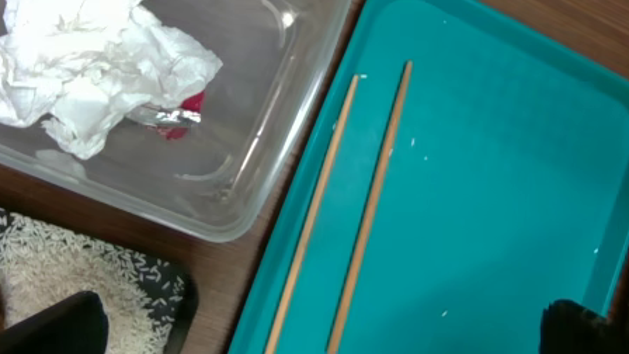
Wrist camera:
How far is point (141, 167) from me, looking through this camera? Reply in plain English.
From the viewpoint of this photo, point (141, 167) is 33.1 centimeters away.
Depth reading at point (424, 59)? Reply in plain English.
Point (424, 59) sits 37.2 centimeters from the camera.
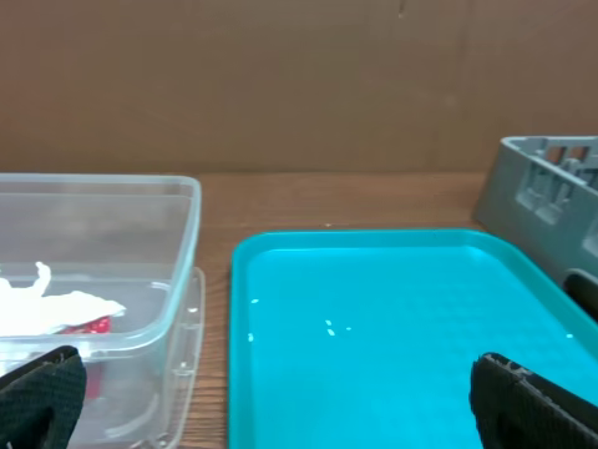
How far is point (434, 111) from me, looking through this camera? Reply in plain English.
From the viewpoint of this photo, point (434, 111) is 61.4 centimeters away.
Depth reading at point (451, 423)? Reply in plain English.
Point (451, 423) sits 27.2 centimeters from the camera.
